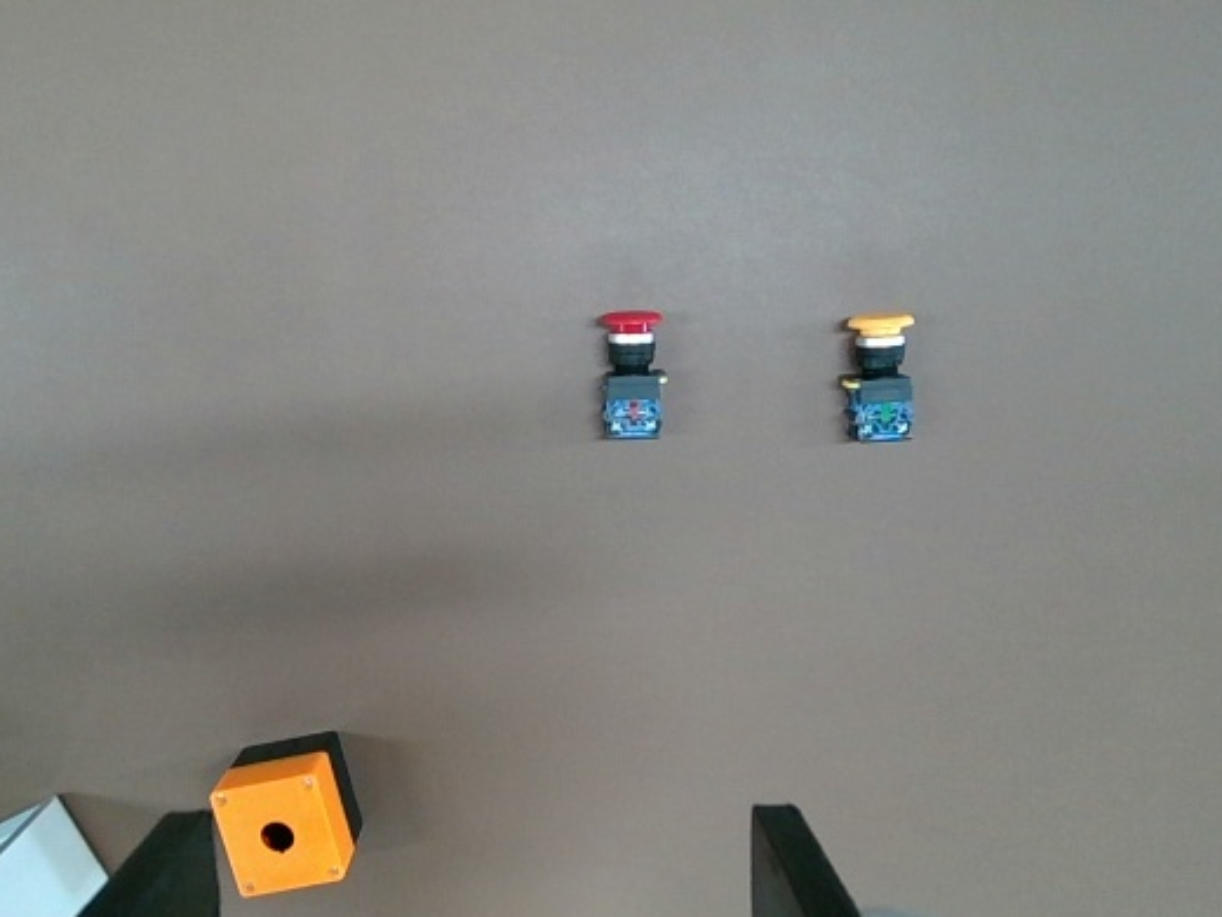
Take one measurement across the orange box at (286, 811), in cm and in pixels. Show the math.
Physical size ≈ 9.6 cm
Edges: (274, 744), (300, 888)
Apparent size = √((300 − 274)² + (888 − 744)²) = 146 px
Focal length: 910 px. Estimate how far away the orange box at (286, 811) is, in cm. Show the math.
Depth = focal length × physical size / apparent size = 910 × 9.6 / 146 = 59.8 cm
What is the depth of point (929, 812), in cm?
64.4
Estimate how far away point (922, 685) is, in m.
0.625
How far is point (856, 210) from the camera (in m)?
0.561
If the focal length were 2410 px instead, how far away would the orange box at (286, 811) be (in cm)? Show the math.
Depth = focal length × physical size / apparent size = 2410 × 9.6 / 146 = 158.5 cm
